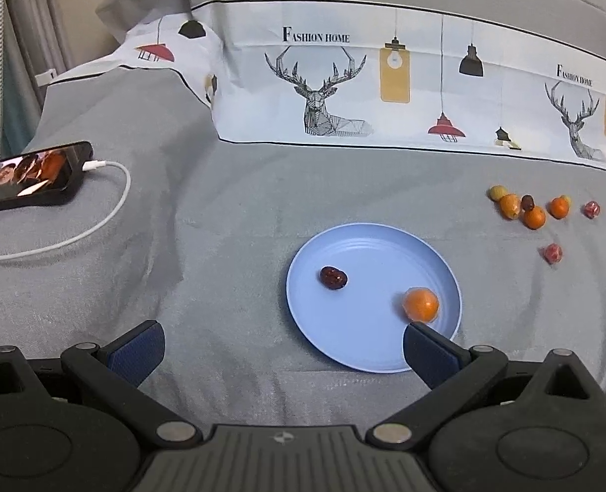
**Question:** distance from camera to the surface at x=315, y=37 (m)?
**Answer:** 0.61 m

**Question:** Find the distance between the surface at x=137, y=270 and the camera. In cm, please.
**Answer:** 33 cm

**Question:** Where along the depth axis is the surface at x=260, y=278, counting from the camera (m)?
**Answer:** 0.43 m

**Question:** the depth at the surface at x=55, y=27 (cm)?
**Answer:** 69 cm

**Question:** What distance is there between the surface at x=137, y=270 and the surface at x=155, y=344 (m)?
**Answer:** 0.23 m

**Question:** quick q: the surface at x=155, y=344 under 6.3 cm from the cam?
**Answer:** Nope

